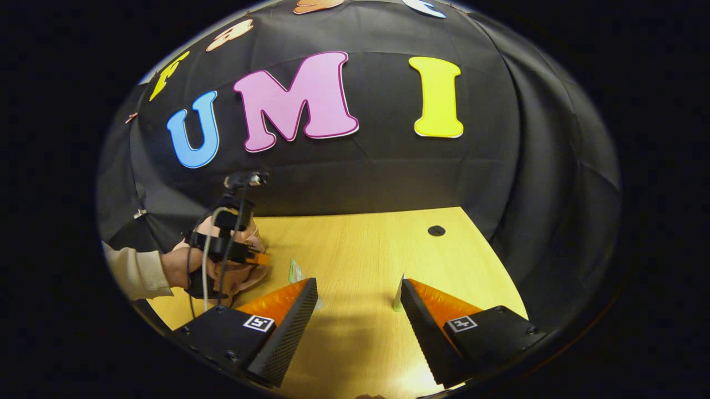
The camera is separated from the pink suitcase located at (244, 277) by 32.5 centimetres.
The scene depth at the bench located at (360, 244) is 49.5 centimetres.
A string stretched from the point at (302, 151) to the pink suitcase located at (244, 277) would measure 41.3 centimetres.
In this image, the depth of the point at (461, 276) is roughly 32.3 centimetres.
Looking at the point at (405, 224) and the point at (312, 118), the camera sits closer to the point at (312, 118).
The point at (450, 92) sits 36.4 centimetres from the camera.
The range from the camera to the point at (355, 301) is 32.1 centimetres.
From the look of it, the point at (302, 151) is 48.3 centimetres from the camera.
